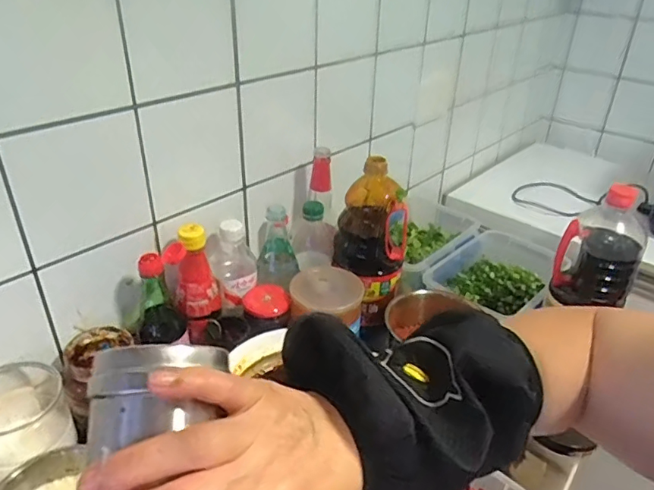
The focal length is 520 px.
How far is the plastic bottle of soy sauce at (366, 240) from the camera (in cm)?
81.5
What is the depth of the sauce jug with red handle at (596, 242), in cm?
76.0
